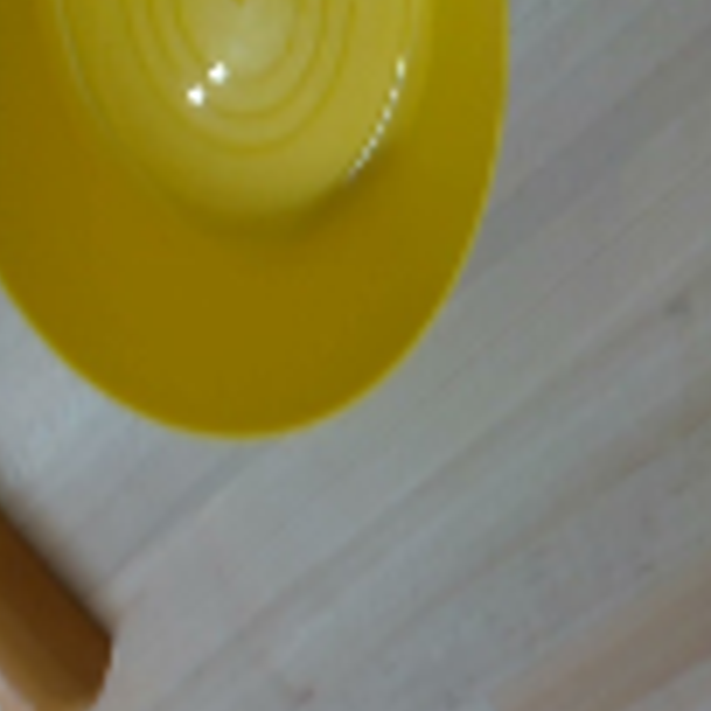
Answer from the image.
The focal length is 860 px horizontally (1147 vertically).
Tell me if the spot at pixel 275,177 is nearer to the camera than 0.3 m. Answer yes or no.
Yes
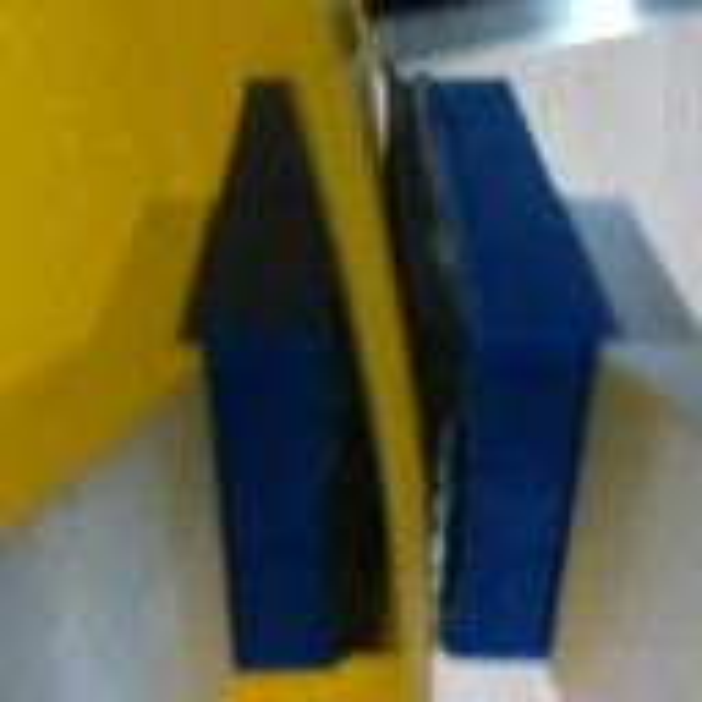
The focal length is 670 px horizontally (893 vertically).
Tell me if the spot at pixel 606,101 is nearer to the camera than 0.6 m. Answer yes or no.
Yes
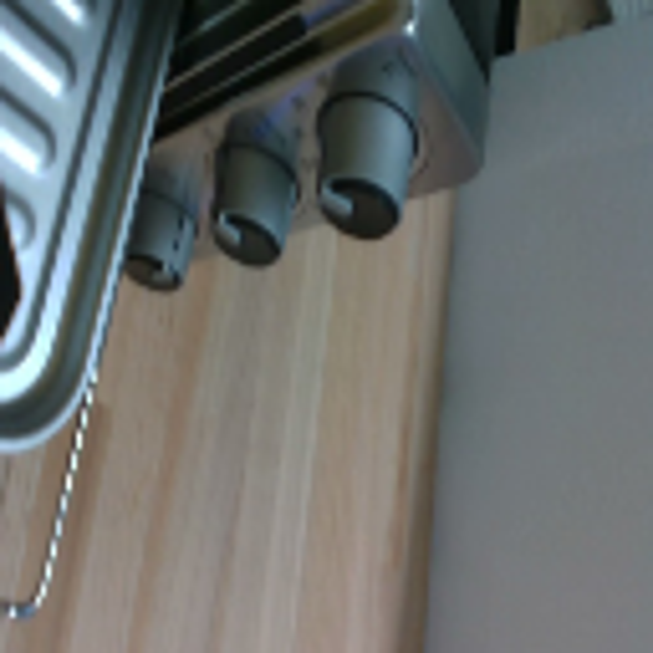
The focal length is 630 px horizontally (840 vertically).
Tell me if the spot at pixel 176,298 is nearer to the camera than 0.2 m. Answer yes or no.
No
